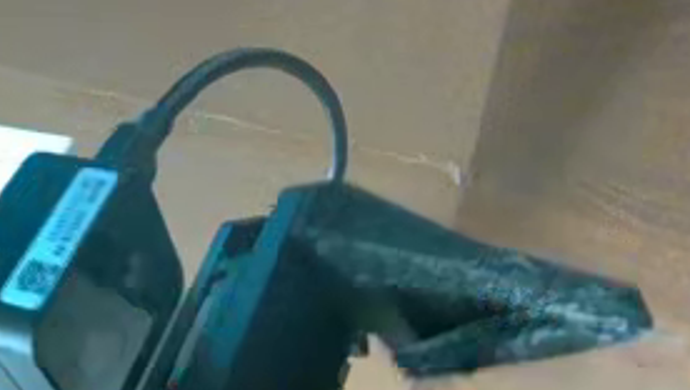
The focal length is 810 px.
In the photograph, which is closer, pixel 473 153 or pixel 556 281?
pixel 556 281

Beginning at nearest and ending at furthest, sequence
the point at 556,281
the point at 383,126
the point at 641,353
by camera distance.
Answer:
the point at 556,281
the point at 641,353
the point at 383,126

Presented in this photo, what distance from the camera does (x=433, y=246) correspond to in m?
0.19

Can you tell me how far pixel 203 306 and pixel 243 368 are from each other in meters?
0.02

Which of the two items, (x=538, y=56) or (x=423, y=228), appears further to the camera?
(x=538, y=56)

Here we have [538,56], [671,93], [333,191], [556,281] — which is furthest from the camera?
[538,56]

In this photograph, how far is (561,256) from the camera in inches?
29.09

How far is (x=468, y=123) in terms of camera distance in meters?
1.00

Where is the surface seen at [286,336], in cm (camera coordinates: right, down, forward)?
(-1.5, 3.4, 19.5)

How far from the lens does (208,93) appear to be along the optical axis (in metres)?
0.94

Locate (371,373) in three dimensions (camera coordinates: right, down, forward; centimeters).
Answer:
(3.1, 22.6, 102.6)

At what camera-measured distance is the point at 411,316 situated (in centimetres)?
20.4

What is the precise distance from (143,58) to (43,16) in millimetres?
120

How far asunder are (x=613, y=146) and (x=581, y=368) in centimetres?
18.1

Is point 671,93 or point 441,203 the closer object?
point 671,93

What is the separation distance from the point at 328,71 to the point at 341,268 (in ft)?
2.57

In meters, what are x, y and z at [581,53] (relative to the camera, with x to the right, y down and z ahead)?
(0.213, -0.128, 0.794)

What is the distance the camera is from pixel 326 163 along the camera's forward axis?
3.192 feet

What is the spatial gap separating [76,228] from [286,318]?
0.219 ft

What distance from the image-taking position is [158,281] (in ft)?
0.58

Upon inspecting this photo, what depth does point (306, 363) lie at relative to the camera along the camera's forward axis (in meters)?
0.20

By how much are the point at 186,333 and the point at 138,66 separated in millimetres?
775

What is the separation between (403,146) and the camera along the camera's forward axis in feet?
3.25
